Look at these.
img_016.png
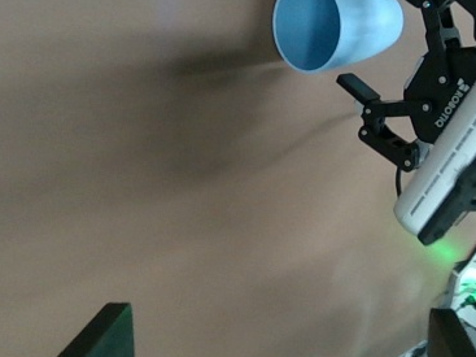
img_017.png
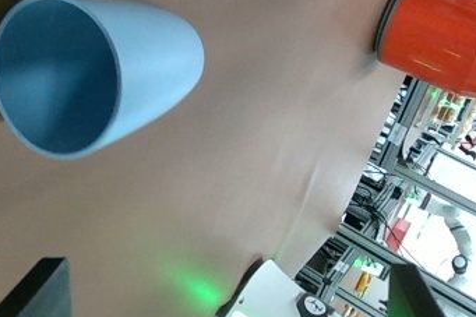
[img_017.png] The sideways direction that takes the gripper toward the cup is left.
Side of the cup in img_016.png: right.
